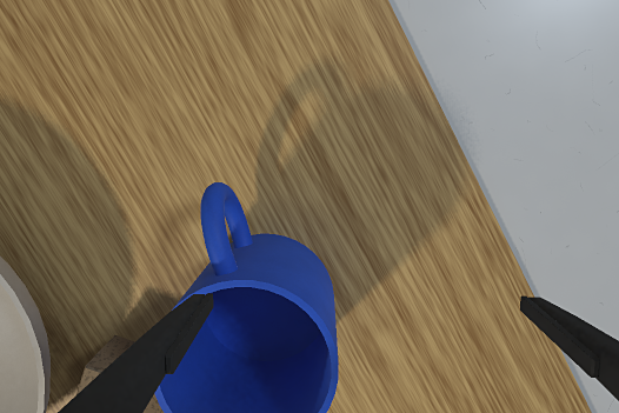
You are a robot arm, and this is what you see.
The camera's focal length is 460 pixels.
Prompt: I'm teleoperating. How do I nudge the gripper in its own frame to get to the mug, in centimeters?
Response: 5.3 cm left, 7.0 cm down, 11.6 cm forward

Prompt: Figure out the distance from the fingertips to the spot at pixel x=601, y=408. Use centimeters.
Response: 23.0 cm

